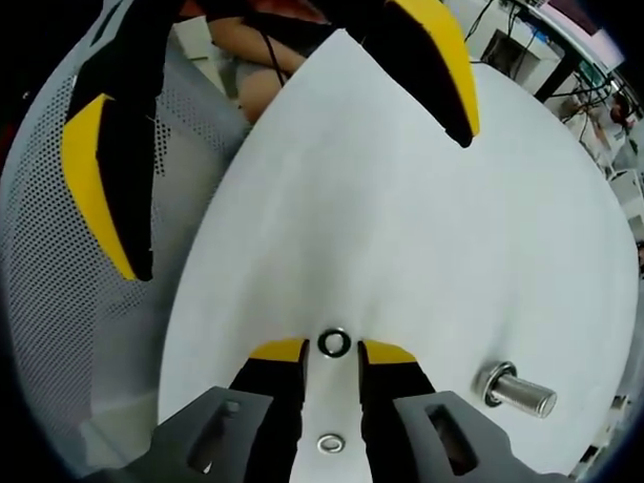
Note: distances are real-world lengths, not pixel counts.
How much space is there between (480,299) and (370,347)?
9.3 cm

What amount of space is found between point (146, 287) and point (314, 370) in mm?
132

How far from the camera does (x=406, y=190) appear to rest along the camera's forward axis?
0.462 feet

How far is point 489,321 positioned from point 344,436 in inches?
5.04

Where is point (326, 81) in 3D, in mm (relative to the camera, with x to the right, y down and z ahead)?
(3, -148, 167)

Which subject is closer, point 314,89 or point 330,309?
point 330,309

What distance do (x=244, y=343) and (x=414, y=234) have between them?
127 mm

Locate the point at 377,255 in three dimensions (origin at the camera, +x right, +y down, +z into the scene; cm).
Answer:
(3.4, 0.9, 13.2)

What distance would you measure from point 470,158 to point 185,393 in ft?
0.953

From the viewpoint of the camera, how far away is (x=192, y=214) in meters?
0.148

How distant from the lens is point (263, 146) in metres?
0.152

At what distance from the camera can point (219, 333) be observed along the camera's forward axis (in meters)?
0.124

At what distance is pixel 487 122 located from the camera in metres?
0.157

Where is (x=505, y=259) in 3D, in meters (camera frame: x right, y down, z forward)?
(0.140, 0.013, 0.128)

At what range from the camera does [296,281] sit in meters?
0.130

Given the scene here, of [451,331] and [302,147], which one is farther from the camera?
[302,147]

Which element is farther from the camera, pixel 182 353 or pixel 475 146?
pixel 475 146

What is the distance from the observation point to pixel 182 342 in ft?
0.401

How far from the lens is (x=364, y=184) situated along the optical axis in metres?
0.142

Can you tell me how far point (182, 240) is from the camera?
0.146 metres

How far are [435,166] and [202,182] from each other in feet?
0.575
